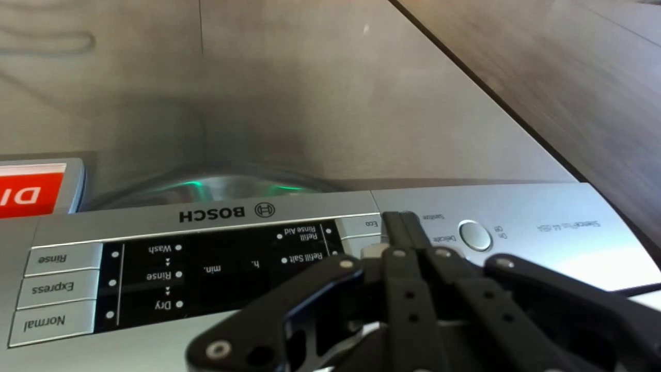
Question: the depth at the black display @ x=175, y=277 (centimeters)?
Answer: 18.3 cm

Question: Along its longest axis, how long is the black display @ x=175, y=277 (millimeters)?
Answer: 119 mm

